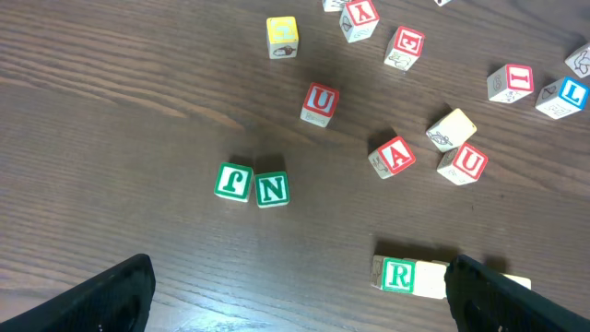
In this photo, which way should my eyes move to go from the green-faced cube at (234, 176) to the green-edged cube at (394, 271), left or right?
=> Right
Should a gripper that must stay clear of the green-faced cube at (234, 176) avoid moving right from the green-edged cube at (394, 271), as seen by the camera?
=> No
